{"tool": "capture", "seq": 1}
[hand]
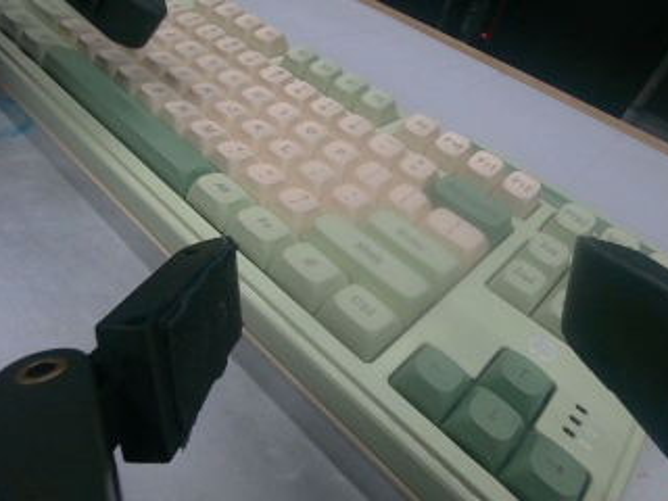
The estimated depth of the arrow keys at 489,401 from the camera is 12.2 cm.
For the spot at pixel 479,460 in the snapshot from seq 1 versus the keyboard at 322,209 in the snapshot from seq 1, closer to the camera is the spot at pixel 479,460 in the snapshot from seq 1.
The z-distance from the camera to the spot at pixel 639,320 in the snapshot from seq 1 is 7.6 cm.
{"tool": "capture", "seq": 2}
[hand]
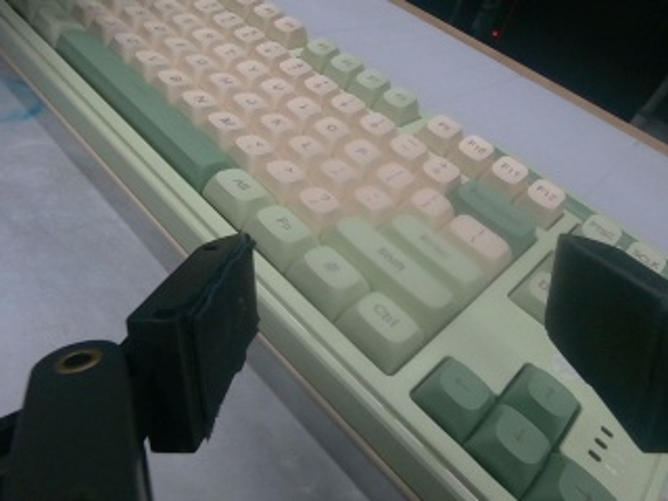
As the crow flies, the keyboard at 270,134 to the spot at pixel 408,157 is 5.8 cm.
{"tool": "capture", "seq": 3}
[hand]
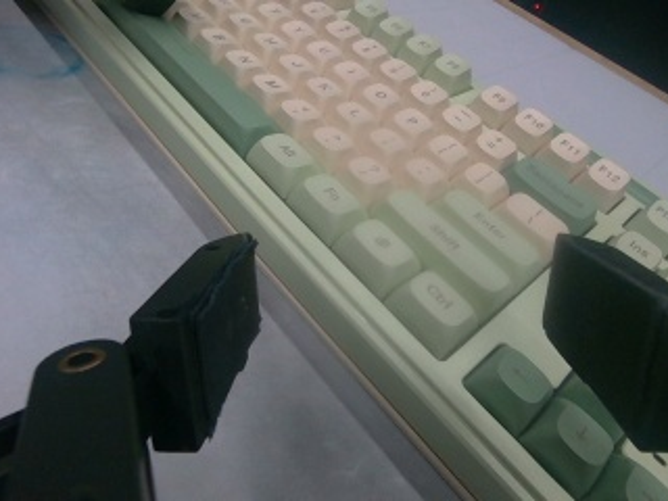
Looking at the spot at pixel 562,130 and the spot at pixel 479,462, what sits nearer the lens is the spot at pixel 479,462.
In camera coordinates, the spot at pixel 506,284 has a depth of 13.2 cm.
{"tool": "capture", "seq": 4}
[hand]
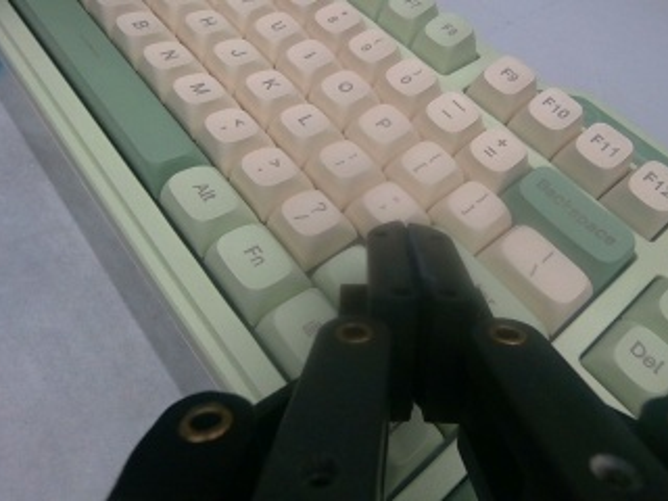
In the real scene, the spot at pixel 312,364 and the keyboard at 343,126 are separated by 9.2 cm, point to point.
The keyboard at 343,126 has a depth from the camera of 13.9 cm.
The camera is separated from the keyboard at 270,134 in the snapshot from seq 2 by 19.0 cm.
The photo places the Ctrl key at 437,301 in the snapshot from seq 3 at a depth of 12.3 cm.
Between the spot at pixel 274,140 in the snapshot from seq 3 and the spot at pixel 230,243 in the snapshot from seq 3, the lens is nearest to the spot at pixel 230,243 in the snapshot from seq 3.
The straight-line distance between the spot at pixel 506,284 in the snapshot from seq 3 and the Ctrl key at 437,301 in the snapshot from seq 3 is 2.5 cm.
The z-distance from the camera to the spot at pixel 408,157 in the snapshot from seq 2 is 19.2 cm.
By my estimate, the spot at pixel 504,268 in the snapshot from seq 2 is 16.5 cm from the camera.
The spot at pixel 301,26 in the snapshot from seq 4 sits 16.1 cm from the camera.
